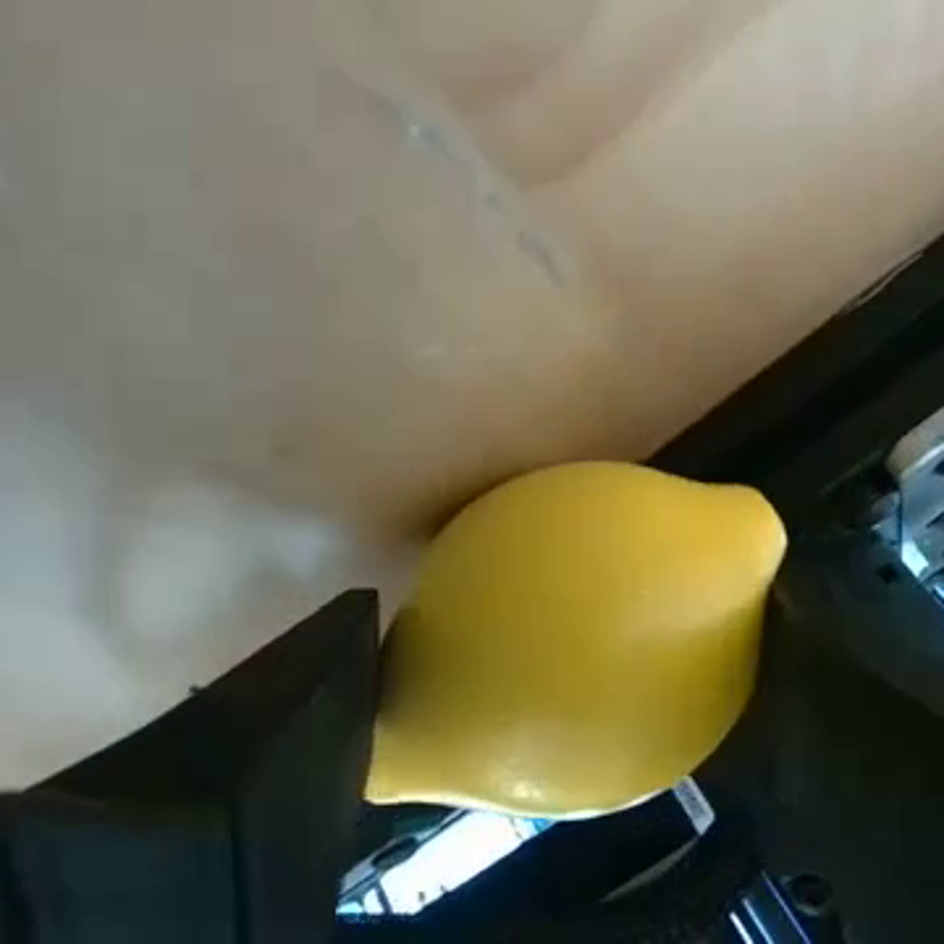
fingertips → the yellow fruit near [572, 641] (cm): 1.9
